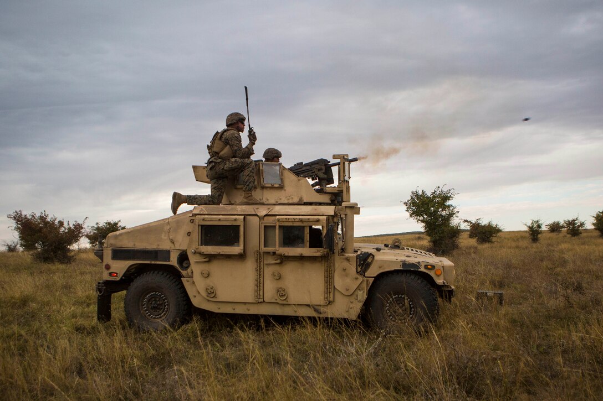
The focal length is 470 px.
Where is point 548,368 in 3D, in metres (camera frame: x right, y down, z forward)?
(2.42, 1.65, 4.64)

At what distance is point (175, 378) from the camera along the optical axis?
464 centimetres

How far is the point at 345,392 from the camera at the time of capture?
4.11 meters

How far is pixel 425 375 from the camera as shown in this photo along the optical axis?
14.3 feet

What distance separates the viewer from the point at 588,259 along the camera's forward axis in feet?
43.9

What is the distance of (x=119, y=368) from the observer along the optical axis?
4.78 metres

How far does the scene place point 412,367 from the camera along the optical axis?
4.56 metres

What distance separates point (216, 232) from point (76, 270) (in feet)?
28.7

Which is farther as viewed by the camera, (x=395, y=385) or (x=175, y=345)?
(x=175, y=345)

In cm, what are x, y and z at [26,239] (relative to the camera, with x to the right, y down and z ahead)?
(-978, 138, 1680)

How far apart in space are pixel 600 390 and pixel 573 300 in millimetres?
3944

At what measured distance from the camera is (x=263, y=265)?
6371 mm

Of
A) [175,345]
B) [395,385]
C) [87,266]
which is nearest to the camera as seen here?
[395,385]

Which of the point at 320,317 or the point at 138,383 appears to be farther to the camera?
the point at 320,317

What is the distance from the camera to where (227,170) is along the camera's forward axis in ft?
22.1

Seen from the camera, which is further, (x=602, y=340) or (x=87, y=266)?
(x=87, y=266)

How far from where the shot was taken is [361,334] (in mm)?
6066

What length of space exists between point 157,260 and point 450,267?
13.2 feet

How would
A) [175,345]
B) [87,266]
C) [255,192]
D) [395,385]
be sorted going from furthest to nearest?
1. [87,266]
2. [255,192]
3. [175,345]
4. [395,385]

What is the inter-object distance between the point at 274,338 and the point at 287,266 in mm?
955

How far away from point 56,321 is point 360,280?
4724 millimetres

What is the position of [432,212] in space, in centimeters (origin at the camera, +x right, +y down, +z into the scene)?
(517, 46, 1872)

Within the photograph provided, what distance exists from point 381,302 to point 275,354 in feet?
5.35
